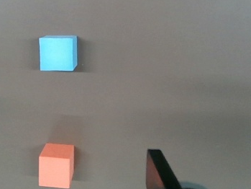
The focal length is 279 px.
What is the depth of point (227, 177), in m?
0.566
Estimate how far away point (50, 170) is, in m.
0.537
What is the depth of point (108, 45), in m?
0.549
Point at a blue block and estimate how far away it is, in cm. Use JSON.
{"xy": [59, 54], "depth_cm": 50.1}
